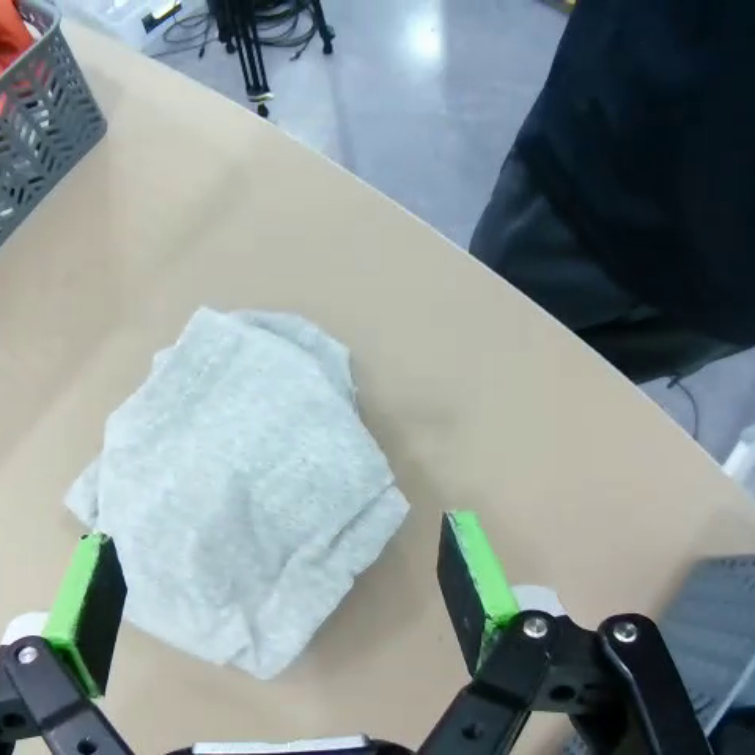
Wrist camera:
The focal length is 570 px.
Would a 20 in slot accommodate the grey cloth at (239, 486) widthwise? Yes or no? Answer: yes
